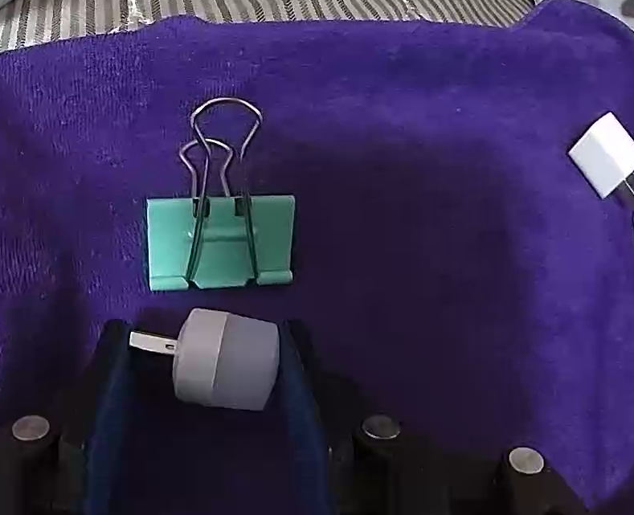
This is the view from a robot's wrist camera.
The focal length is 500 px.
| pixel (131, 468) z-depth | 11 cm. |
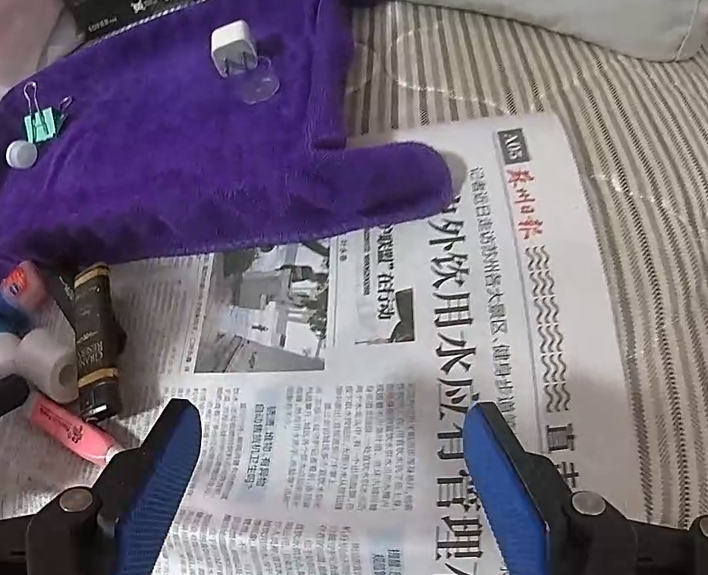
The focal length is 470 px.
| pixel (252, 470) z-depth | 17 cm. |
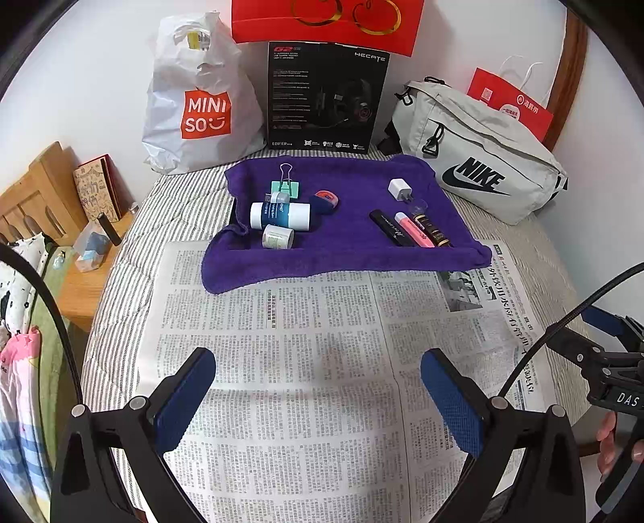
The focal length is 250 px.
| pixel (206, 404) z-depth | 20 cm. |
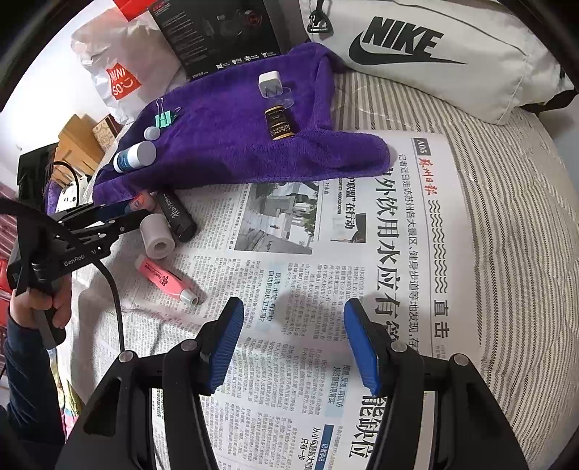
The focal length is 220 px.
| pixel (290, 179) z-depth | 17 cm. |
